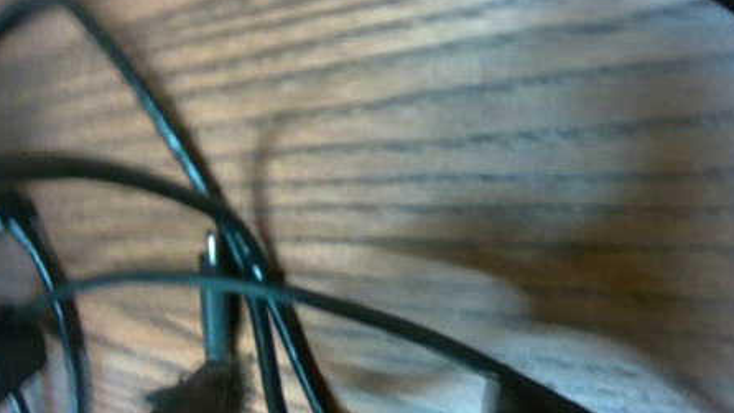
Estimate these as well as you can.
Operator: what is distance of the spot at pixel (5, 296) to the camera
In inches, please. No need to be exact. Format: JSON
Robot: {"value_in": 7}
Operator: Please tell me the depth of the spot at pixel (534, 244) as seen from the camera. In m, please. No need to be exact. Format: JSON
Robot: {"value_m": 0.11}
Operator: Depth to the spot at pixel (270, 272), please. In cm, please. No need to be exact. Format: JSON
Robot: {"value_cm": 14}
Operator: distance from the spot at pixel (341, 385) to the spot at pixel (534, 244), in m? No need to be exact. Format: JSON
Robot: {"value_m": 0.06}
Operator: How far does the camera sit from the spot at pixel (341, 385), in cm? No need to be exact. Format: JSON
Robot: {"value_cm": 13}
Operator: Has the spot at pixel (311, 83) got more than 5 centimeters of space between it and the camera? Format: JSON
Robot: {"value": true}
